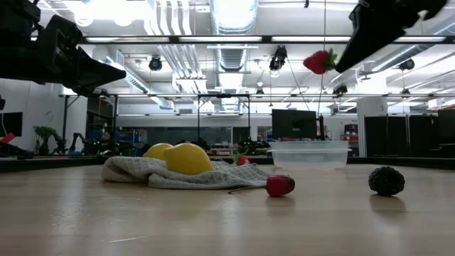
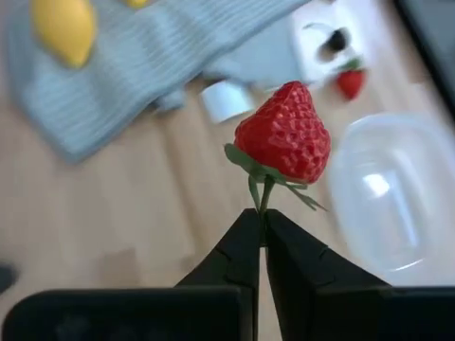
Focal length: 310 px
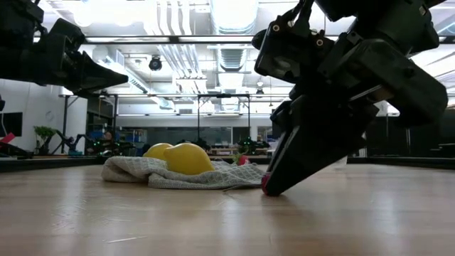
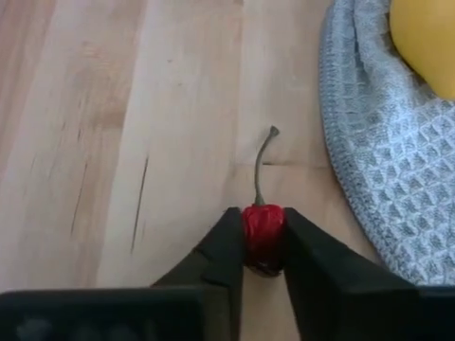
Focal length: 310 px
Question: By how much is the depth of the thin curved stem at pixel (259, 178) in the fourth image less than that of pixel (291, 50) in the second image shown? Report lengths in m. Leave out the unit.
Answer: 0.234

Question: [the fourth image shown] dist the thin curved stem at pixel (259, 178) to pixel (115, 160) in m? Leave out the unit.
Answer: 0.058

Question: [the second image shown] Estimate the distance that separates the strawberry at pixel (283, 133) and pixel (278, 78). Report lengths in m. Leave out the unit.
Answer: 0.237

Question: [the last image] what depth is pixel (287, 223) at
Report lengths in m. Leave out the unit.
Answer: 0.093

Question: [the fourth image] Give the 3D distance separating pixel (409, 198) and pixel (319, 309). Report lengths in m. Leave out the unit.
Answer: 0.068

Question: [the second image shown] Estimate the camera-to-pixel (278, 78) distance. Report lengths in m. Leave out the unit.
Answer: 0.332

